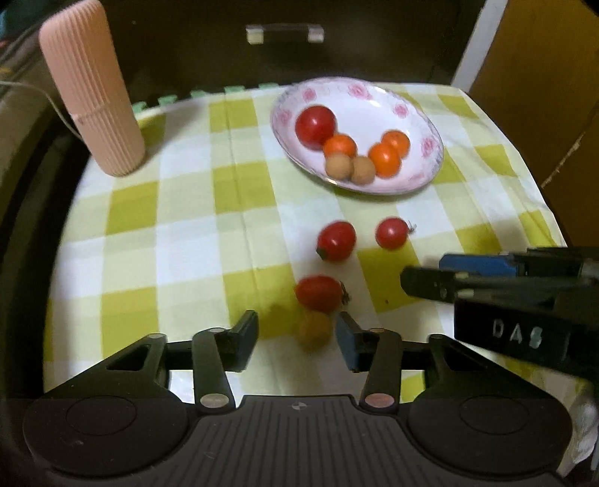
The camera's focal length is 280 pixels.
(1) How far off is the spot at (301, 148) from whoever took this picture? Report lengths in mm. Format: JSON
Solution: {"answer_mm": 265}
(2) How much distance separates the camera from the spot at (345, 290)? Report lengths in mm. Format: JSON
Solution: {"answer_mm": 214}
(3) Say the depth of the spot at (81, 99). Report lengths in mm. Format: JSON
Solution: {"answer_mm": 149}
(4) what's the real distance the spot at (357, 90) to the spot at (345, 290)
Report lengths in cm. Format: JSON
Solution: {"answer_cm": 24.9}
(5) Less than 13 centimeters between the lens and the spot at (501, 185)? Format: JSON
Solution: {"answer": false}
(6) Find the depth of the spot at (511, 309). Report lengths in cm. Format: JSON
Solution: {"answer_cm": 7.6}
